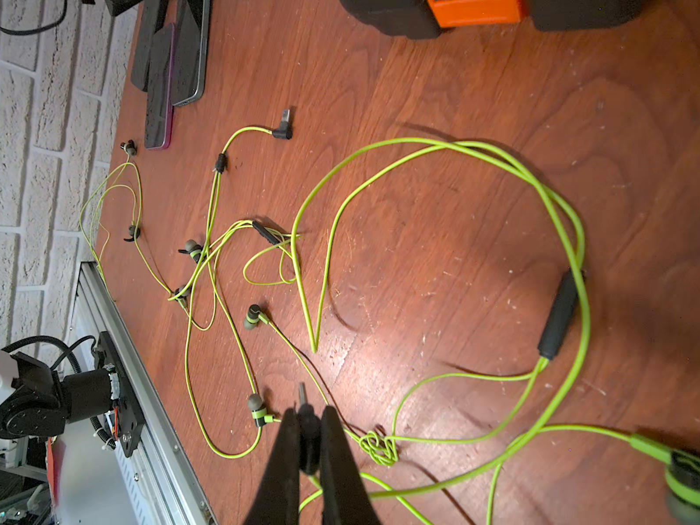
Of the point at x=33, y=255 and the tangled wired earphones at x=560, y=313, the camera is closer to the tangled wired earphones at x=560, y=313.
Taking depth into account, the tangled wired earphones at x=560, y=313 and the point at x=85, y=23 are 28.1 in apart.
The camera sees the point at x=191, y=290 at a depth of 11.6 in.
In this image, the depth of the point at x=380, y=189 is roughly 7.3 in.
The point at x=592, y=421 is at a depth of 5.3 in.
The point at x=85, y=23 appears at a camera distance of 16.8 in.
